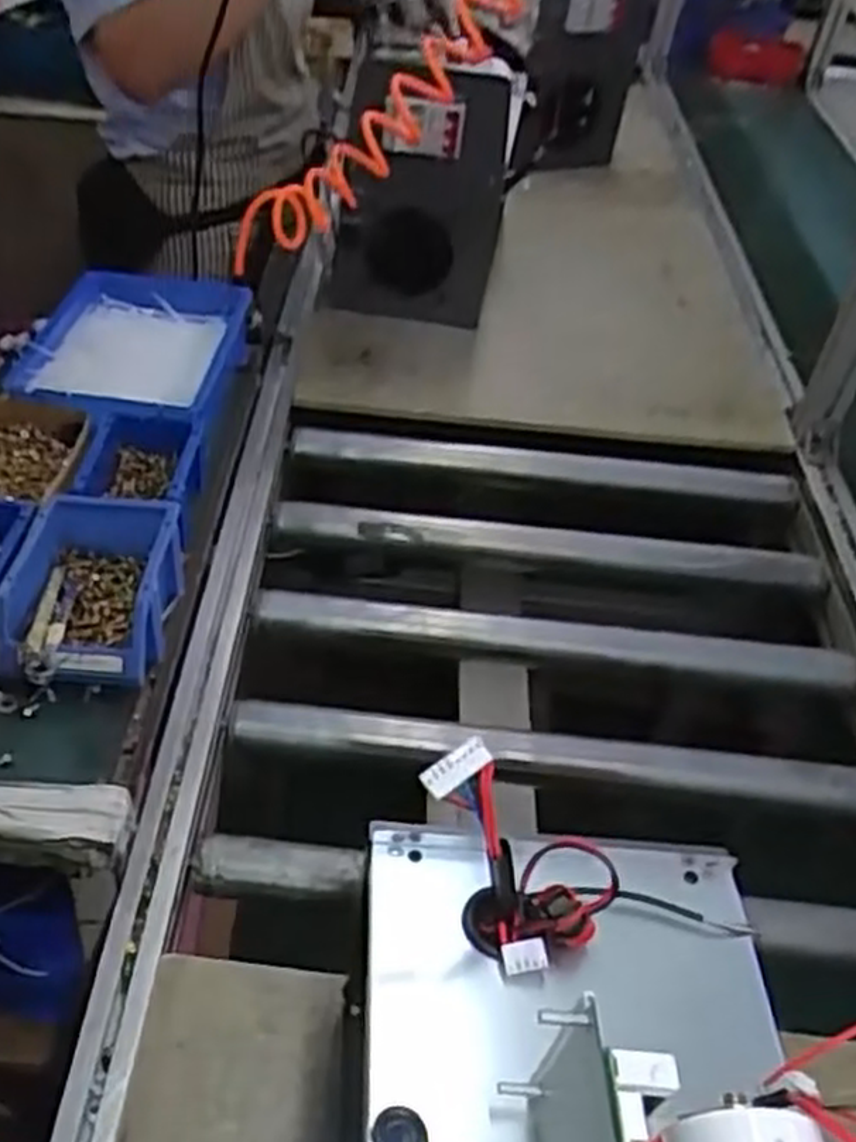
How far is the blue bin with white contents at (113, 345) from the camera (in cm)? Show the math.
Endpoints: (35, 335), (243, 353)
Physical size ~ 23.6 cm
Size in the image = sqrt((243 - 35)**2 + (353 - 335)**2) = 209 px
Focal length ~ 1020 px
Distance = focal length * physical size / size in the image = 1020 * 23.6 / 209 = 115.2 cm
